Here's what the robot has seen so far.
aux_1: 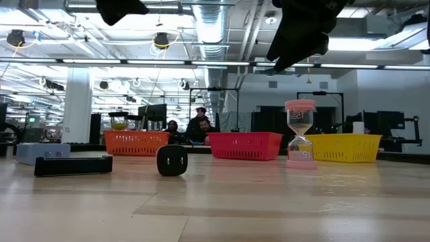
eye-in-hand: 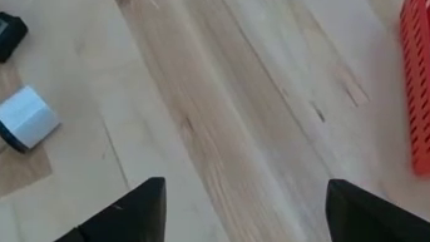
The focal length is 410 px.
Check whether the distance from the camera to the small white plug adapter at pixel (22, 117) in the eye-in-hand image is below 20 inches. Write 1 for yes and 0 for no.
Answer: 1
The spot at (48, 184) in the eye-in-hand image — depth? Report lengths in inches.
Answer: 10.5
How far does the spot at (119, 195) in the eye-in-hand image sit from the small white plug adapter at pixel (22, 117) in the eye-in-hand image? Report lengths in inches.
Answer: 3.1
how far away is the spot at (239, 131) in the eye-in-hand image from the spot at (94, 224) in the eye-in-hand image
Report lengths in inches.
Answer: 8.2
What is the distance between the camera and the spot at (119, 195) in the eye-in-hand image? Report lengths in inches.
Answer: 10.4
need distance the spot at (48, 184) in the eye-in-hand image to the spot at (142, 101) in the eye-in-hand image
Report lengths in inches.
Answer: 3.3
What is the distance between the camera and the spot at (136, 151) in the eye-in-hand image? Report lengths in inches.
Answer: 10.8
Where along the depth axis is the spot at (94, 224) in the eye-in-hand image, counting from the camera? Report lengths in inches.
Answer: 3.0
